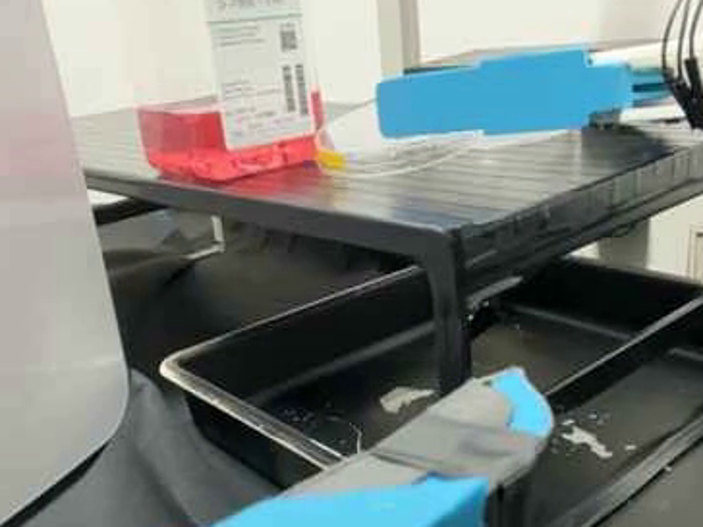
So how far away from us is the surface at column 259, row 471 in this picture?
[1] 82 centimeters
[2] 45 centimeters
2

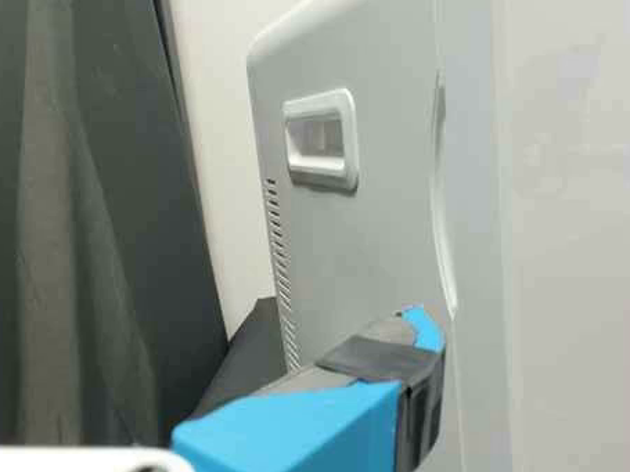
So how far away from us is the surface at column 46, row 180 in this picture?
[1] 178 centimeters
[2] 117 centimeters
2

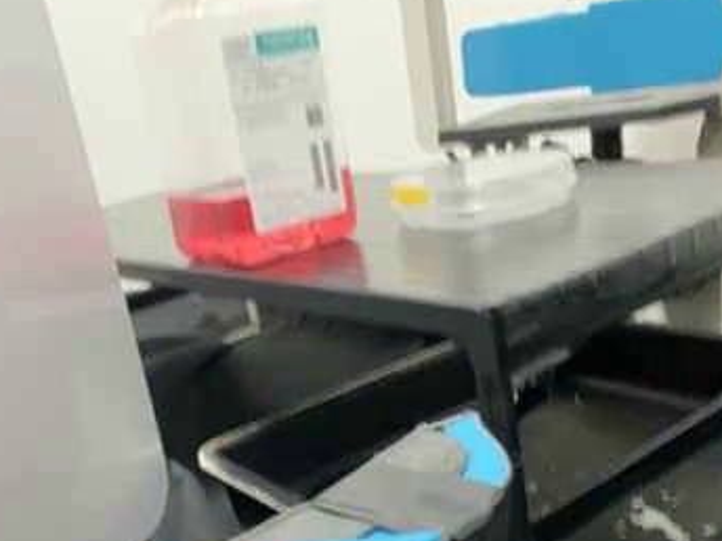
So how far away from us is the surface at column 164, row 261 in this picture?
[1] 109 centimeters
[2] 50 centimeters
2

